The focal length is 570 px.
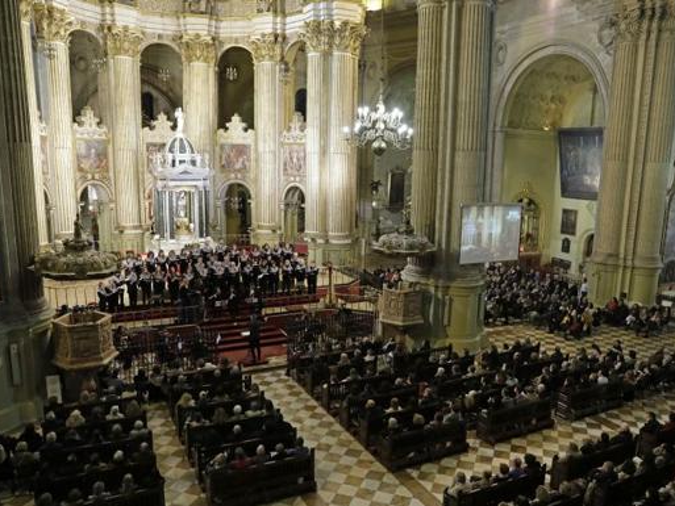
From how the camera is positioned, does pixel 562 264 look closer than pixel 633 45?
No

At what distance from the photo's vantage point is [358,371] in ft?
43.0

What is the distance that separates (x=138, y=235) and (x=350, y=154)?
10595 mm

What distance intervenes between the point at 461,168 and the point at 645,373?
6611mm

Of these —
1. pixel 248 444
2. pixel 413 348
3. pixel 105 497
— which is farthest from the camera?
pixel 413 348

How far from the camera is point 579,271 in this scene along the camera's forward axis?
2567cm

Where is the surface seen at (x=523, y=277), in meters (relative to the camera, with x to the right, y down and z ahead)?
(7.70, 1.04, 23.17)

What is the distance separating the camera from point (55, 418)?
1015 centimetres

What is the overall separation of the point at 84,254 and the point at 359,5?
61.4 ft

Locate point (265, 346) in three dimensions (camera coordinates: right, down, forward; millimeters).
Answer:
(-2103, 2724, 16600)

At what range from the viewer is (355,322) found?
56.9 ft

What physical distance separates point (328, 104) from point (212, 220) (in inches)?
323

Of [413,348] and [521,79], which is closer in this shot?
[413,348]

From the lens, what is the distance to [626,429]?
9.62 metres

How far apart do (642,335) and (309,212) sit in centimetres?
1494

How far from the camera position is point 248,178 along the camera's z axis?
94.0 ft

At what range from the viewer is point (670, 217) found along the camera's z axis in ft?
66.3

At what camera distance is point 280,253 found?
22611 millimetres

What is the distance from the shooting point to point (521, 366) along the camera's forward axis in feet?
43.5

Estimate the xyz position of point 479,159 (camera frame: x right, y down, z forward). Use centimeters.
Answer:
(373, -245, 1470)

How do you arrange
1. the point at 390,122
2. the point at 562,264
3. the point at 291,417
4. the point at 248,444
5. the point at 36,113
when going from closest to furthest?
the point at 248,444
the point at 291,417
the point at 390,122
the point at 36,113
the point at 562,264

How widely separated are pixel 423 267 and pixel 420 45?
5956mm
